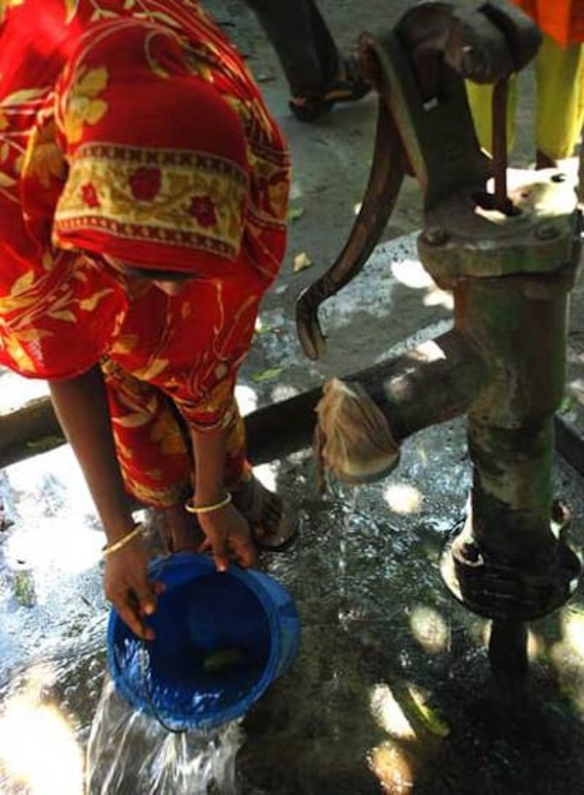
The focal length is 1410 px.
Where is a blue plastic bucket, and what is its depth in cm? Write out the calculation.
Pixel: (205, 644)
Endpoints: (123, 696), (287, 592)
Apparent span = √((287 − 123)² + (696 − 592)²) = 194 px
Actual span ≈ 28.5 cm
Depth = focal length × actual span ÷ apparent span = 1410 × 28.5 ÷ 194 = 207.1 cm
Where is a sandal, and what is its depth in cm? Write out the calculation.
Pixel: (332, 95)
Endpoints: (294, 115), (361, 78)
Apparent span = √((361 − 294)² + (115 − 78)²) = 77 px
Actual span ≈ 20.4 cm
Depth = focal length × actual span ÷ apparent span = 1410 × 20.4 ÷ 77 = 373.6 cm
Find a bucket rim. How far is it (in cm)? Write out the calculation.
Pixel: (261, 679)
Endpoints: (146, 713), (265, 574)
Apparent span = √((265 − 146)² + (713 − 574)²) = 183 px
Actual span ≈ 25.1 cm
Depth = focal length × actual span ÷ apparent span = 1410 × 25.1 ÷ 183 = 193.4 cm
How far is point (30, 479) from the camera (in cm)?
249.4
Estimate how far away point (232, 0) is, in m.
4.734
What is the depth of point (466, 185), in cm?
164.2
